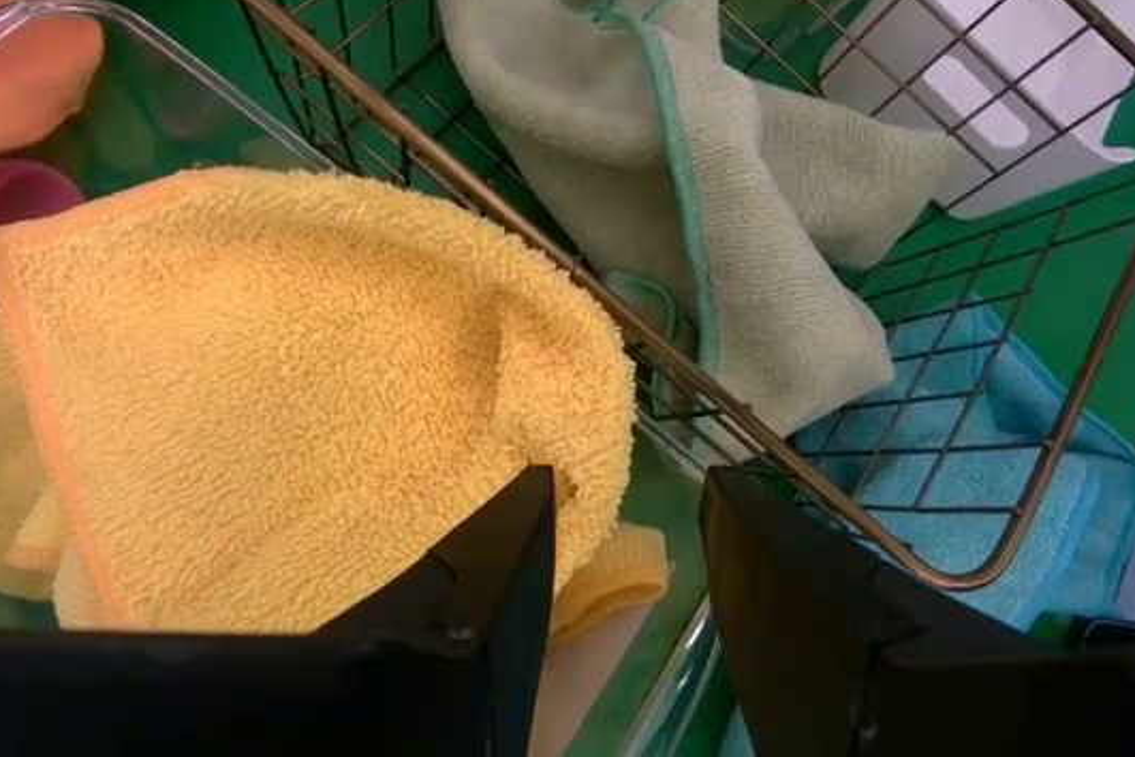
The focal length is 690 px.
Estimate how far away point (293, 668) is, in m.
0.035
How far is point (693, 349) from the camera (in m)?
0.262
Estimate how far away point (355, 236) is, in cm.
14.6
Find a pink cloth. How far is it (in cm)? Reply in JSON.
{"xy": [5, 191], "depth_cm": 22.1}
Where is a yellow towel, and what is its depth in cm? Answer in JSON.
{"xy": [308, 353], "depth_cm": 14.2}
